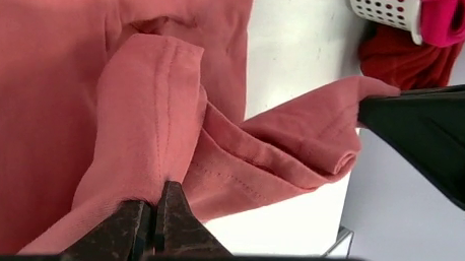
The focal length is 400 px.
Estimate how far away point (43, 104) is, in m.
0.221
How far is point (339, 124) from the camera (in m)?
0.213
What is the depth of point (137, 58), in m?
0.191
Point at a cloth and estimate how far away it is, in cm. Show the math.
Location: (408, 65)
Edge pixels: (358, 50), (450, 69)
Size in the image = √((450 - 358)² + (69 - 50)²) = 94 px
True size ≈ 11.0 cm
Depth = focal length · true size / size in the image = 400 · 11.0 / 94 = 46.8 cm
